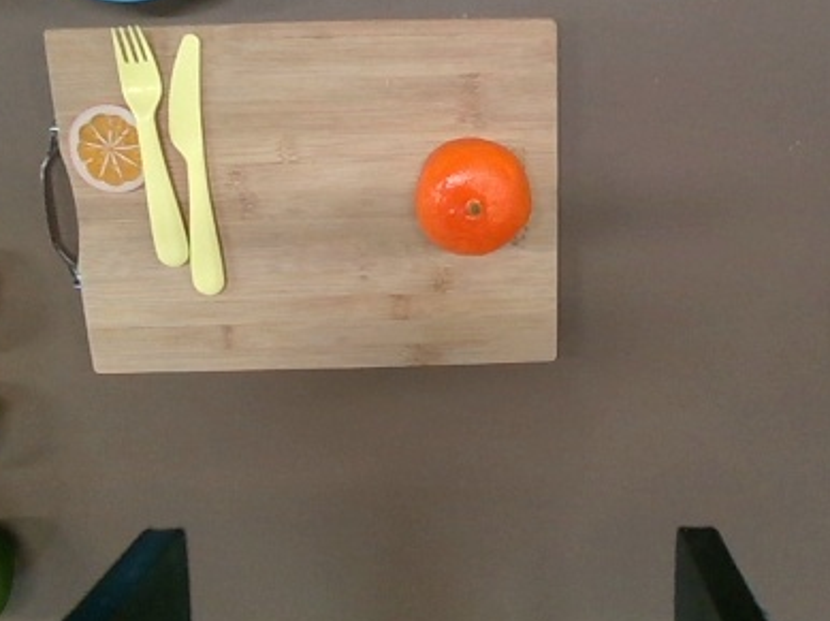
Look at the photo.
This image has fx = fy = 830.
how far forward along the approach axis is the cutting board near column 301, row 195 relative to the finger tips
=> around 395 mm
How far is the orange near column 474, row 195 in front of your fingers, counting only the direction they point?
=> around 342 mm
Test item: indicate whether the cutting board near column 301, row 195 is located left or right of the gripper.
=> left
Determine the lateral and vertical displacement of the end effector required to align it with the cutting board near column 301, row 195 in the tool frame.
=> 114 mm left; 53 mm up
